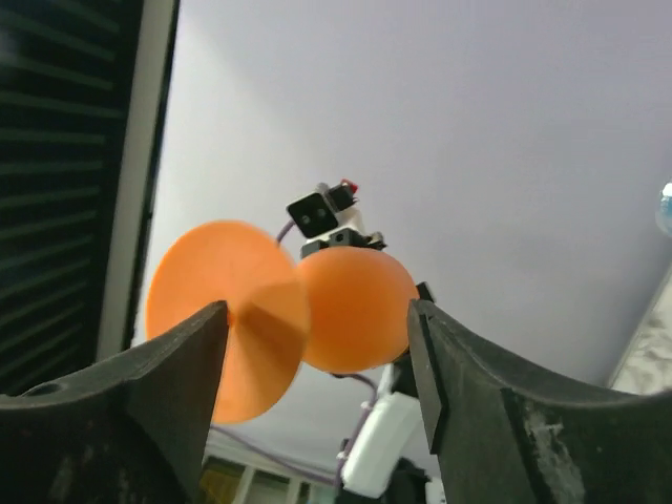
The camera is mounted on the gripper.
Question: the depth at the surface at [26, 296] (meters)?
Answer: 2.055 meters.

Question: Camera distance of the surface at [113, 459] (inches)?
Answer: 2.7 inches.

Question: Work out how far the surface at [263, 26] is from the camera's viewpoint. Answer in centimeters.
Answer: 69.3 centimeters.

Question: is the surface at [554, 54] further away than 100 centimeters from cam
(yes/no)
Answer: No.

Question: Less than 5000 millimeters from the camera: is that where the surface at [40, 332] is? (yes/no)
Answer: Yes.

